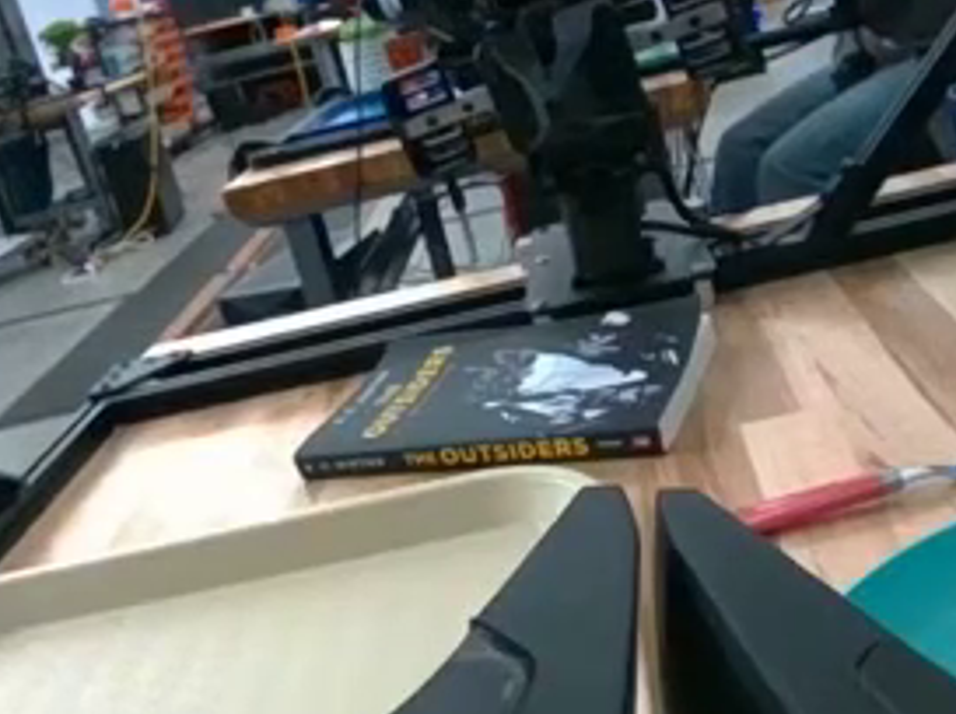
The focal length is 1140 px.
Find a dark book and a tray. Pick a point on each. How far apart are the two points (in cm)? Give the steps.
Dark book: at (569, 390), depth ≈ 61.4 cm
Tray: at (225, 649), depth ≈ 48.2 cm
Offset in the image plane ≈ 18.1 cm
Depth offset = 61.4 - 48.2 = 13.2 cm
Straight-line distance = √(offset in the image plane² + depth offset²) = √(18.1² + 13.2²) = 22.4 cm
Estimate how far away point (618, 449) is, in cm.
56.2
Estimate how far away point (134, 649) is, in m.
0.501
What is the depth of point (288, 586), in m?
0.518
